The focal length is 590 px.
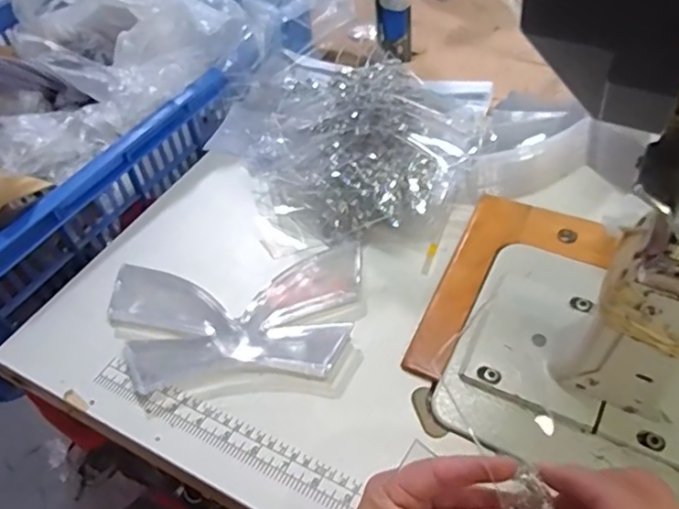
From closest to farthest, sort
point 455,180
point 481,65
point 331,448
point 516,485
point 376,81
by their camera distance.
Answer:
point 516,485
point 331,448
point 376,81
point 455,180
point 481,65

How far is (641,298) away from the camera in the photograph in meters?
0.314

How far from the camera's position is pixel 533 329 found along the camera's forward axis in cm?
45.9

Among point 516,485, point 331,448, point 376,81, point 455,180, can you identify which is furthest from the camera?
point 455,180

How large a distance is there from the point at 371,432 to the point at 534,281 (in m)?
0.183

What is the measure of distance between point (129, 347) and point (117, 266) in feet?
0.297

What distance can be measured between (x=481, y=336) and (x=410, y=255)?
4.53 inches

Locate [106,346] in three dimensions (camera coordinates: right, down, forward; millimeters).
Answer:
(-196, 78, 502)

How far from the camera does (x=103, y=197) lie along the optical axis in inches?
24.58

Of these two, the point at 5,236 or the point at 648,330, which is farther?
the point at 5,236

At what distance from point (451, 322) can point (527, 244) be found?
0.103 m

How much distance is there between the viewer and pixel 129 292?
533mm

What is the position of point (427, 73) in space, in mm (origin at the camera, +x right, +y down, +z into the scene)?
(114, -233, 767)

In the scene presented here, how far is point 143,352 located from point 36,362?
95 millimetres

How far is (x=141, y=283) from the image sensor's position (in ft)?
1.775

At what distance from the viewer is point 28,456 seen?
1255mm

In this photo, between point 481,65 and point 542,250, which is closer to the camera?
point 542,250

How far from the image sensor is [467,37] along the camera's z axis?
2.752 feet

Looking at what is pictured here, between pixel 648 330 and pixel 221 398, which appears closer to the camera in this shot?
pixel 648 330

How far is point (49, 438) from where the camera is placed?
127.5cm

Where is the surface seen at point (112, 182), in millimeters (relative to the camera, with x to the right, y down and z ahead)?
(-233, -74, 610)

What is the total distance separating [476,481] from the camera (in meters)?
0.315

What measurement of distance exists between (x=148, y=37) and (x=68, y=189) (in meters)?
0.217
